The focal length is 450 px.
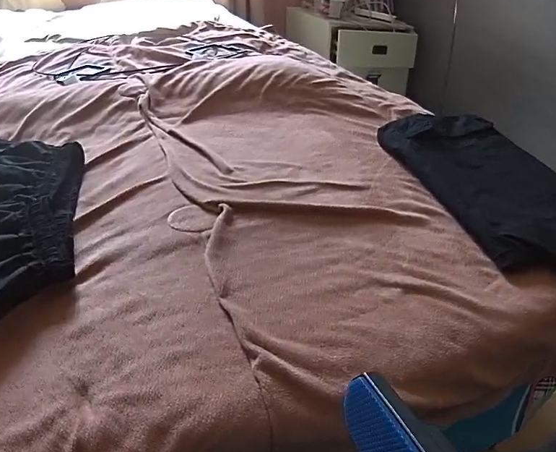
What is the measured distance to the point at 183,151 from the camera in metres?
0.54

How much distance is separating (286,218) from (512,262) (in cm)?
23.1

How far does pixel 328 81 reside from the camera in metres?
0.75

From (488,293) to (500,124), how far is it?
1314 mm

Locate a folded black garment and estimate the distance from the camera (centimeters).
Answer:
(496, 192), 49.6 centimeters

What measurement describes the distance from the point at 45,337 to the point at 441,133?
54.5 cm

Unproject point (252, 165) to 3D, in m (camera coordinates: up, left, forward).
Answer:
(0.070, 0.029, 0.530)

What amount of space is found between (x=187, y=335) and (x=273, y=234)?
0.14 m

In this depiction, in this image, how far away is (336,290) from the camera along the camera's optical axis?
0.38 metres

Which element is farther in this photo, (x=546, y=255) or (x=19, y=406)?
(x=546, y=255)

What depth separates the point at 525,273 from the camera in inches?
16.01

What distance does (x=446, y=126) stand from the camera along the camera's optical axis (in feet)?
2.02

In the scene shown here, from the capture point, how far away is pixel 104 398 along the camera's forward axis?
26.2 centimetres

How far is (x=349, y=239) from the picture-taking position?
0.44 meters

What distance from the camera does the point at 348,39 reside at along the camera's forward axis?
1581 mm

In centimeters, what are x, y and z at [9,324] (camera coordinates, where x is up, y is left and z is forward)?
(-7.5, 20.0, 29.8)

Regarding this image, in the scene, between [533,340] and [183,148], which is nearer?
[533,340]

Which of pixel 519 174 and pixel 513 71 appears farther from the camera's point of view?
pixel 513 71
